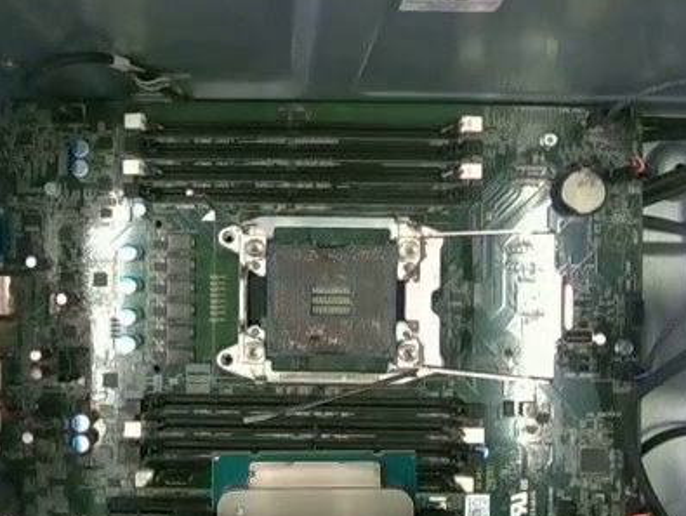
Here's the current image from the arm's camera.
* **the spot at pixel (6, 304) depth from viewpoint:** 0.28 m
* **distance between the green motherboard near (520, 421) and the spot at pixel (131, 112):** 0.23 m
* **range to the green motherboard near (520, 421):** 0.32 m
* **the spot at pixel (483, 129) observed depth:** 0.33 m
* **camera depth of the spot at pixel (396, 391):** 0.32 m
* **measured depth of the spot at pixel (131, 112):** 0.31 m
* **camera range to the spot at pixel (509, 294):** 0.32 m
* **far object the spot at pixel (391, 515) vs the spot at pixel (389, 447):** the spot at pixel (389, 447)
